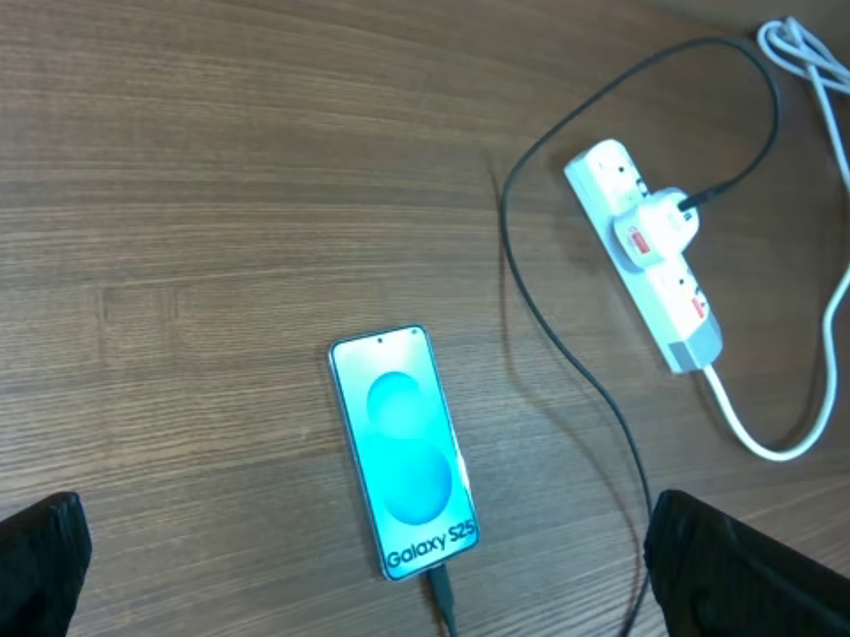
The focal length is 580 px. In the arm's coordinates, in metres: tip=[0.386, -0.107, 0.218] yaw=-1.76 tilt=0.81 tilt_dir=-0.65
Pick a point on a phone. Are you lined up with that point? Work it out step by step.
Phone: pixel (383, 368)
Where the gripper would land if lowered straight down: (176, 481)
Error right in the picture: about 0.117 m
Error up in the picture: about 0.068 m
Picture right, in the arm's axes = (cos(yaw), sin(yaw)) = (cos(-1.76), sin(-1.76)) = (-0.188, -0.982)
Picture up, in the arm's axes = (-sin(yaw), cos(yaw)) = (0.982, -0.188)
Move = error right * picture right + error up * picture up = 0.117 * (-0.188, -0.982) + 0.068 * (0.982, -0.188) = (0.045, -0.128) m
New position = tip + move = (0.386, -0.107) + (0.045, -0.128) = (0.431, -0.235) m
Length of the move = sqrt(0.045^2 + (-0.128)^2) = 0.136 m
Lined up (within 0.02 m)? 0.136 >= 0.02, so no
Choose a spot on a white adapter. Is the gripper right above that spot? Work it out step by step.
White adapter: pixel (643, 227)
Where the gripper would land if lowered straight down: (176, 481)
Error right in the picture: about 0.320 m
Error up in the picture: about 0.190 m
Picture right, in the arm's axes = (cos(yaw), sin(yaw)) = (cos(-1.76), sin(-1.76)) = (-0.188, -0.982)
Picture up, in the arm's axes = (-sin(yaw), cos(yaw)) = (0.982, -0.188)
Move = error right * picture right + error up * picture up = 0.320 * (-0.188, -0.982) + 0.190 * (0.982, -0.188) = (0.126, -0.350) m
New position = tip + move = (0.386, -0.107) + (0.126, -0.350) = (0.512, -0.457) m
Length of the move = sqrt(0.126^2 + (-0.350)^2) = 0.372 m
Lined up (within 0.02 m)? 0.372 >= 0.02, so no
